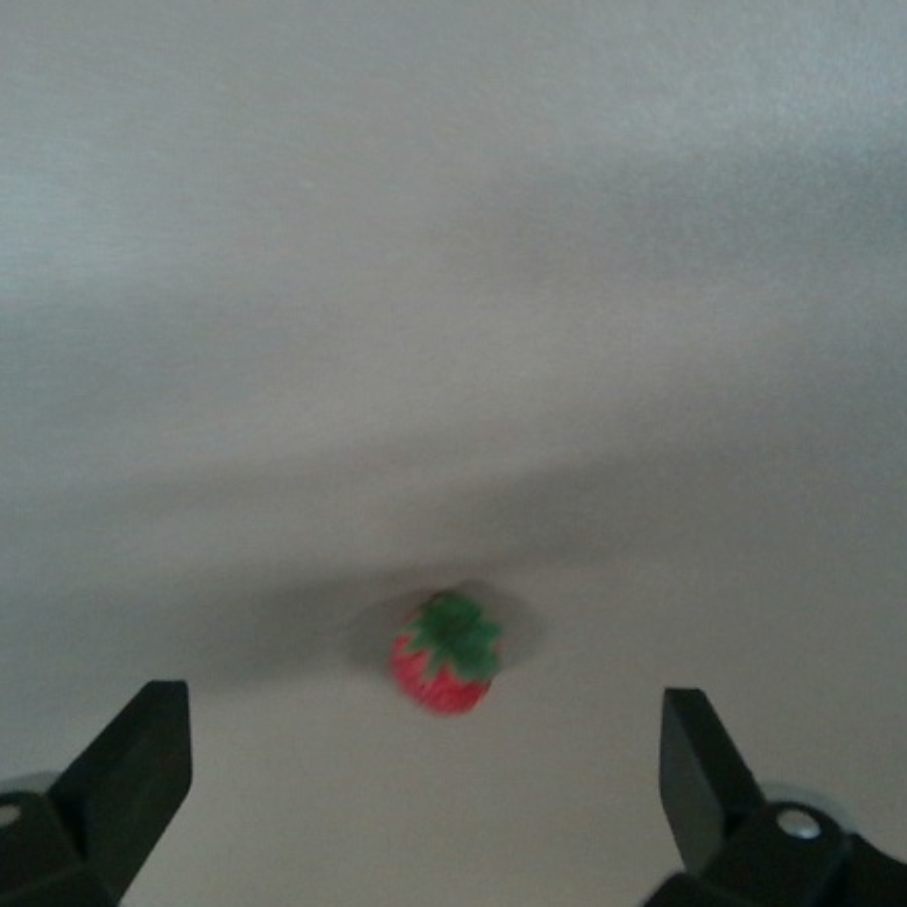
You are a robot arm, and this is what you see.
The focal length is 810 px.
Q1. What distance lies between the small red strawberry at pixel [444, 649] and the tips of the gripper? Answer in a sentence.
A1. The small red strawberry at pixel [444, 649] sits 5.7 centimetres from the gripper's fingertips.

